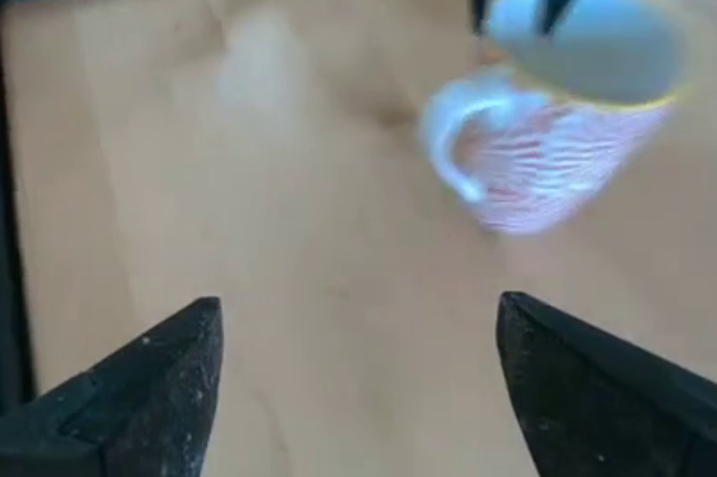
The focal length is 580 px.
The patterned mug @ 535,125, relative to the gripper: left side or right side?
Right

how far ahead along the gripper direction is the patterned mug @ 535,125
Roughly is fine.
5in

